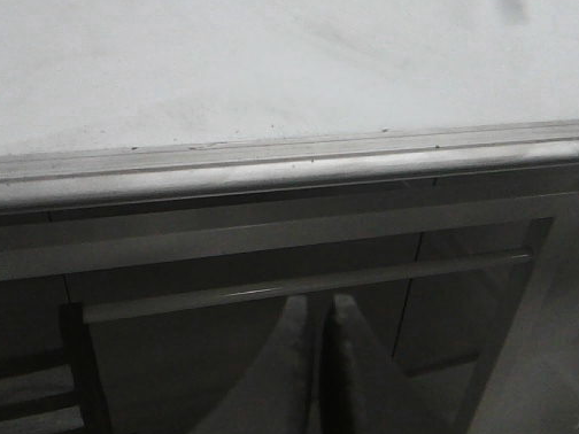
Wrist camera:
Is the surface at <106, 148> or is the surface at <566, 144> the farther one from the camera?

The surface at <566, 144>

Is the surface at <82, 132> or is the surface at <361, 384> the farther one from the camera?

The surface at <82, 132>

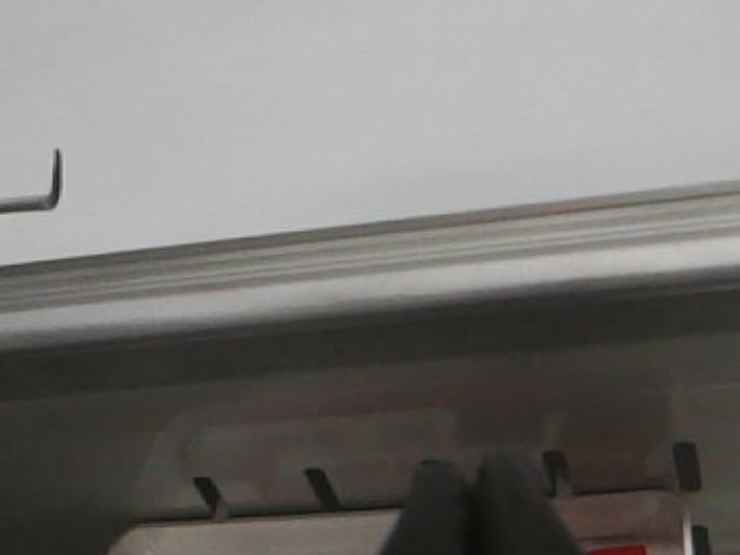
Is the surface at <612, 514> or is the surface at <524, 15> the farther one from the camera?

The surface at <612, 514>

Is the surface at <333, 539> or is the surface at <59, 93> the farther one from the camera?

The surface at <333, 539>

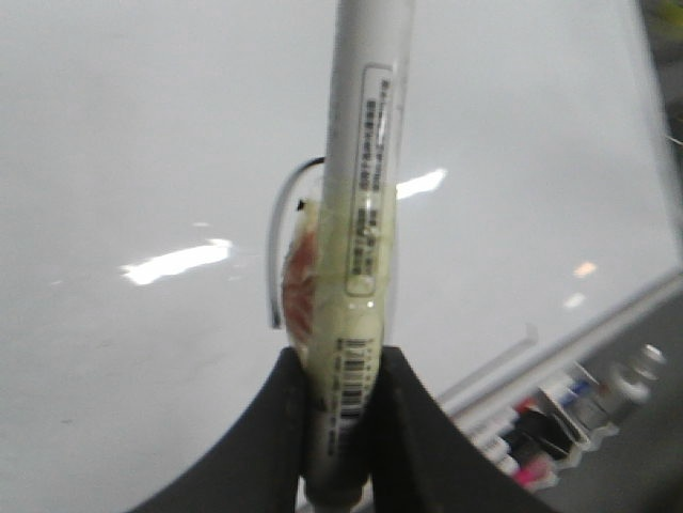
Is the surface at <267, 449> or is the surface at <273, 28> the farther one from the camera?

The surface at <273, 28>

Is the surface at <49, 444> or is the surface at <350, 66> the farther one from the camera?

The surface at <49, 444>

